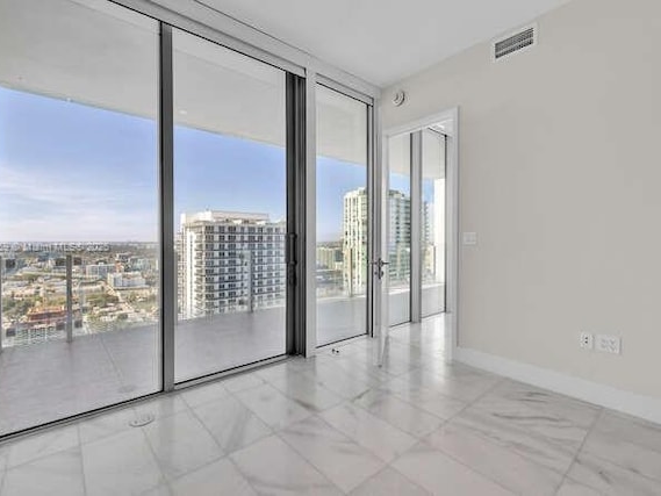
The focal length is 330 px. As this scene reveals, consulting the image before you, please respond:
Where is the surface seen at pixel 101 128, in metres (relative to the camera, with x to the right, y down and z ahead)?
(-1.65, -0.86, 2.38)

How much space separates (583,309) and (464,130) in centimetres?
181

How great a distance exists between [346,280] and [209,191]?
6.08ft

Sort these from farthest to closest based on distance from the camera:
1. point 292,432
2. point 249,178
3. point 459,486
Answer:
point 249,178 > point 292,432 > point 459,486

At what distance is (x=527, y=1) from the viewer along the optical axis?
8.19ft

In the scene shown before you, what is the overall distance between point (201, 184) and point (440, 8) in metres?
2.34

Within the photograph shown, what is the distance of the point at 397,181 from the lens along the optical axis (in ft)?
14.5

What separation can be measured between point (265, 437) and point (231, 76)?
301cm

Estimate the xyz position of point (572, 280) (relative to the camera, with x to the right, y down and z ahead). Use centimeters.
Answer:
(183, 25, 254)

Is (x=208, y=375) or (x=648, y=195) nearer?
(x=648, y=195)

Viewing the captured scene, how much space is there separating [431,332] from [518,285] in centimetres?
154

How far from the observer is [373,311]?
4.03m

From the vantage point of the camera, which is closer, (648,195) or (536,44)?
(648,195)

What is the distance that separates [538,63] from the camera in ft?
8.78

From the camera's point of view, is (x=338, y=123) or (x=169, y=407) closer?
(x=169, y=407)

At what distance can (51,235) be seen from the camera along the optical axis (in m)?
2.21

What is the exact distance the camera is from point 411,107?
361cm

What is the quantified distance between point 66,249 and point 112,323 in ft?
2.08

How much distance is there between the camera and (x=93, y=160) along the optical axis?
2.36 m

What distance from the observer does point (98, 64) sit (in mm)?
2440

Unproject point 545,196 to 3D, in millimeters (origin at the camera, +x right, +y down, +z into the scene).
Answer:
(1707, -407, 2664)

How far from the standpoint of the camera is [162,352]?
8.20 ft

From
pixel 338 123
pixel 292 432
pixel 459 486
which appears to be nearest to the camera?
pixel 459 486
